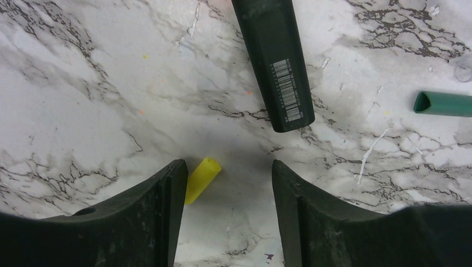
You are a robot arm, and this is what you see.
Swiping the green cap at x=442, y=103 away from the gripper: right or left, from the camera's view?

right

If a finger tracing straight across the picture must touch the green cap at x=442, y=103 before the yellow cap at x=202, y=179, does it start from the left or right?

right

